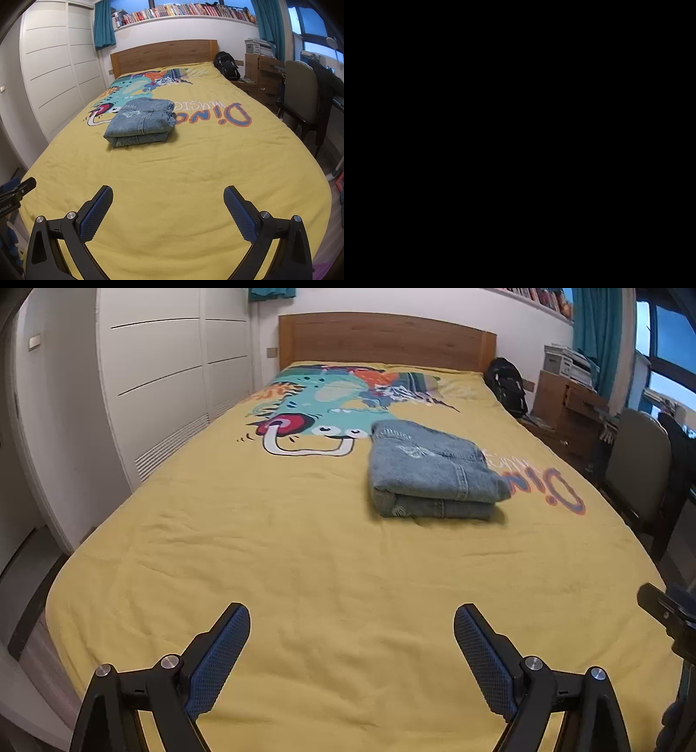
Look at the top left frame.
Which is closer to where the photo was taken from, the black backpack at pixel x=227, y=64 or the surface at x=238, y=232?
surface at x=238, y=232
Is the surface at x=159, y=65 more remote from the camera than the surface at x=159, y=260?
yes
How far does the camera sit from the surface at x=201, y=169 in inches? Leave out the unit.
13.0
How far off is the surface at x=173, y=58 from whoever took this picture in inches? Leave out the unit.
61.4
